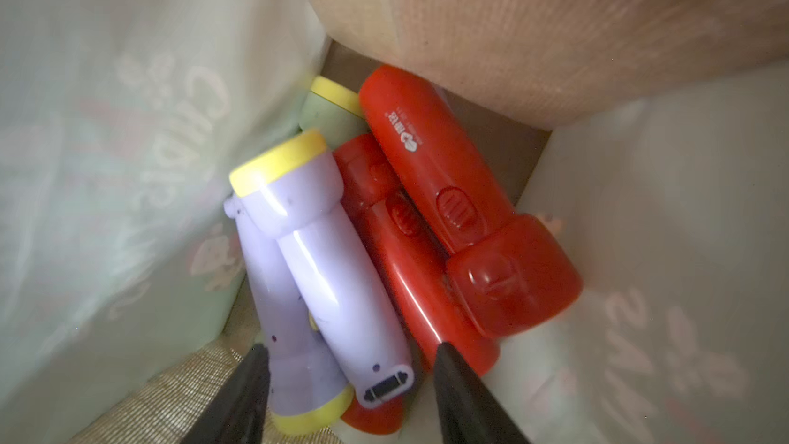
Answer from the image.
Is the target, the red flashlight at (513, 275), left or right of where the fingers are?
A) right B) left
A)

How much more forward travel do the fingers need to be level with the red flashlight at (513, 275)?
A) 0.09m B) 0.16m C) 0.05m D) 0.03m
D)

